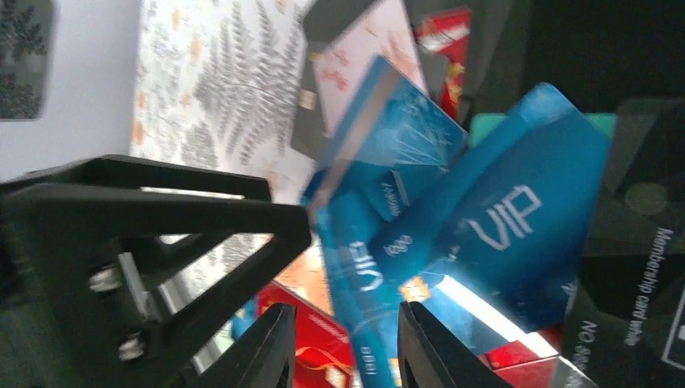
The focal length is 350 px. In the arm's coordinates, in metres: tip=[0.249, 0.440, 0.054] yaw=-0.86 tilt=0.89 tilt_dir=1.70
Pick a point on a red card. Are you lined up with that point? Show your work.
Red card: at (443, 30)
Going straight down, the gripper lands at: (432, 292)
Offset right in the image ≈ 0.006 m
Offset up in the image ≈ 0.090 m
Image right, in the arm's axes = (cos(yaw), sin(yaw)) = (cos(-0.86), sin(-0.86)) = (0.652, -0.758)
Image up, in the arm's axes = (-sin(yaw), cos(yaw)) = (0.758, 0.652)
Move = offset right * image right + offset up * image up = 0.006 * (0.652, -0.758) + 0.090 * (0.758, 0.652) = (0.072, 0.054) m
New position = tip + move = (0.249, 0.440) + (0.072, 0.054) = (0.321, 0.494) m
Distance to move = sqrt(0.072^2 + 0.054^2) = 0.090 m
Lined up (within 0.02 m)? 0.090 >= 0.02, so no
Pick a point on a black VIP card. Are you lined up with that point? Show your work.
Black VIP card: at (624, 327)
Going straight down, the gripper lands at: (432, 292)
Offset right in the image ≈ 0.053 m
Offset up in the image ≈ 0.002 m
Image right, in the arm's axes = (cos(yaw), sin(yaw)) = (cos(-0.86), sin(-0.86)) = (0.652, -0.758)
Image up, in the arm's axes = (-sin(yaw), cos(yaw)) = (0.758, 0.652)
Move = offset right * image right + offset up * image up = 0.053 * (0.652, -0.758) + 0.002 * (0.758, 0.652) = (0.036, -0.039) m
New position = tip + move = (0.249, 0.440) + (0.036, -0.039) = (0.285, 0.401) m
Distance to move = sqrt(0.036^2 + (-0.039)^2) = 0.053 m
Lined up (within 0.02 m)? 0.053 >= 0.02, so no
